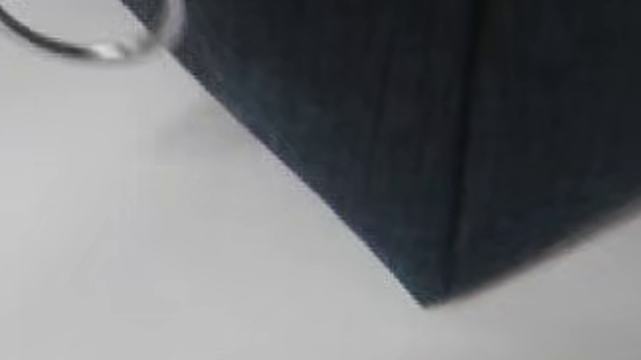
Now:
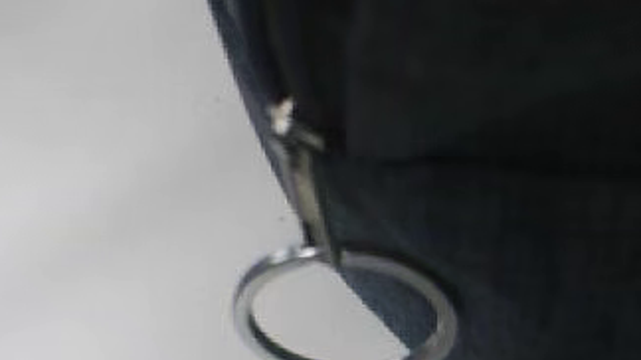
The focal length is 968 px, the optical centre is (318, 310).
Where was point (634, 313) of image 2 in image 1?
out of view
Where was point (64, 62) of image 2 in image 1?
out of view
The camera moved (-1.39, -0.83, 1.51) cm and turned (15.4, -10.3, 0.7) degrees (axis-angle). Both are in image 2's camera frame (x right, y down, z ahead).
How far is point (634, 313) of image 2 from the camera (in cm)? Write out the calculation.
Match in image 1: out of view, so can't triangulate
Depth: about 11.3 cm
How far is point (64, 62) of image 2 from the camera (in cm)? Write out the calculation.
Match in image 1: out of view, so can't triangulate
Depth: about 29.3 cm
